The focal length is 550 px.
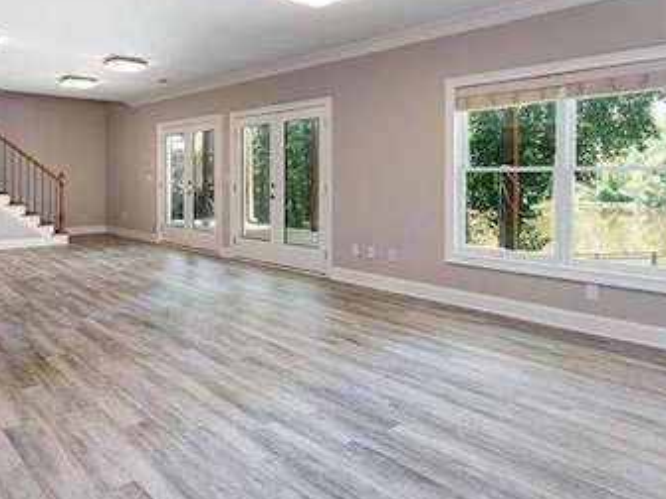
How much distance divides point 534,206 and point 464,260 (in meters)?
0.80

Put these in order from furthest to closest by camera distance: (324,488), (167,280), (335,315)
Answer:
(167,280) → (335,315) → (324,488)

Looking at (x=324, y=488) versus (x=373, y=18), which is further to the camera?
(x=373, y=18)

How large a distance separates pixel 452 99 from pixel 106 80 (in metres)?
5.47

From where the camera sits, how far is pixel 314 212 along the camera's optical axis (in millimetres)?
7091

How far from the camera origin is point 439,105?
5.53 m

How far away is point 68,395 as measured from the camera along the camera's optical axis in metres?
3.09

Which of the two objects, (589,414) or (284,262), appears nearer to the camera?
(589,414)

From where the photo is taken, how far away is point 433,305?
18.2 feet

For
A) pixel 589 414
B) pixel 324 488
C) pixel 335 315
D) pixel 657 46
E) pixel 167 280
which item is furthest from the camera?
pixel 167 280

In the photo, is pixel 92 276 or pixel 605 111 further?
pixel 92 276

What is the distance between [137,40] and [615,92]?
4665 millimetres

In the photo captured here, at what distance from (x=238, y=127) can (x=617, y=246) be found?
5264 mm

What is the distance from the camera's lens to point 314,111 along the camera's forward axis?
22.4 ft

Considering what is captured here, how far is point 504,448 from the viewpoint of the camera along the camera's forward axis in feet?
8.97

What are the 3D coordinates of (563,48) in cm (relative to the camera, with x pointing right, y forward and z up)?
(190, 466, 169)

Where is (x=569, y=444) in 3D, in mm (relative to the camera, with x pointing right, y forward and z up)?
(1102, 2801, -910)

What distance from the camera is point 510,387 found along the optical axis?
3.50 metres

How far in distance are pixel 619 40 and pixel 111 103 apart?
957cm

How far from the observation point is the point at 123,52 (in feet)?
20.6

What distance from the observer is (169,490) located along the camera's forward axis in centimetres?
224

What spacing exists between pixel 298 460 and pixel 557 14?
4.14 meters

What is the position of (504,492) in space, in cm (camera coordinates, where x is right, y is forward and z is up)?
(67, 237, -97)
